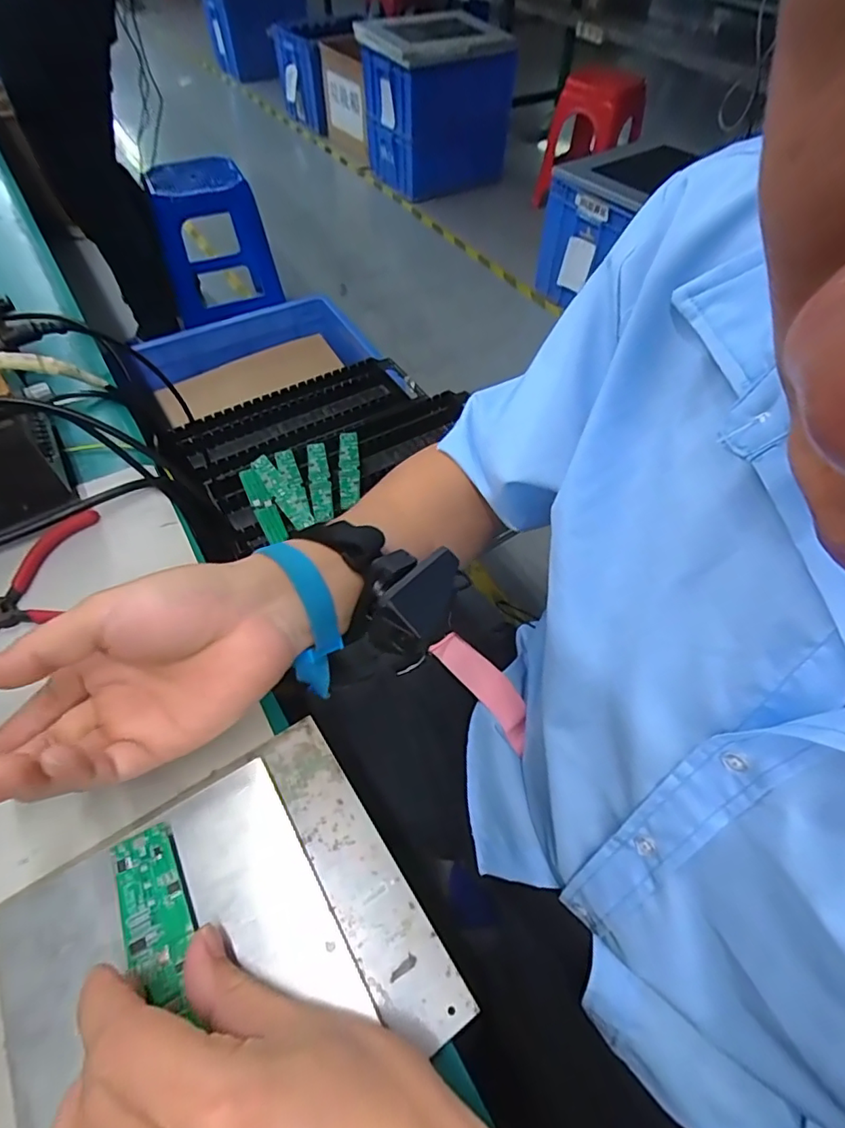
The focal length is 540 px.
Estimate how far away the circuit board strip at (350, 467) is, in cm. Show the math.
Edges: (347, 432), (350, 508)
Real span ≈ 10.5 cm
Apparent span = √((350 − 347)² + (508 − 432)²) = 76 px
Depth = focal length × real span ÷ apparent span = 540 × 10.5 ÷ 76 = 74.6 cm
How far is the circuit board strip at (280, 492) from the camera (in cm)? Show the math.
Edges: (262, 454), (308, 526)
Real span ≈ 11.3 cm
Apparent span = √((308 − 262)² + (526 − 454)²) = 85 px
Depth = focal length × real span ÷ apparent span = 540 × 11.3 ÷ 85 = 71.8 cm
